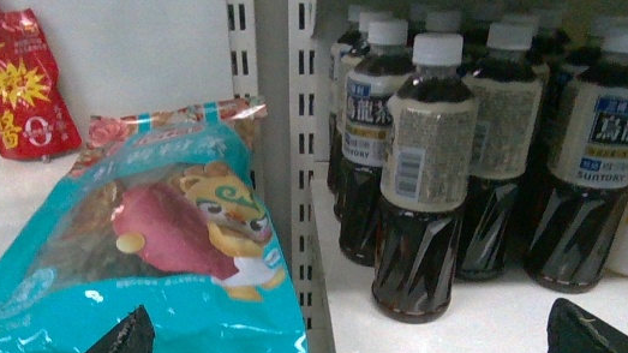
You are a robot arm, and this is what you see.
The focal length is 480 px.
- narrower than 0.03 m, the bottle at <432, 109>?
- No.
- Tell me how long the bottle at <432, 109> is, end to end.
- Around 0.208 m.
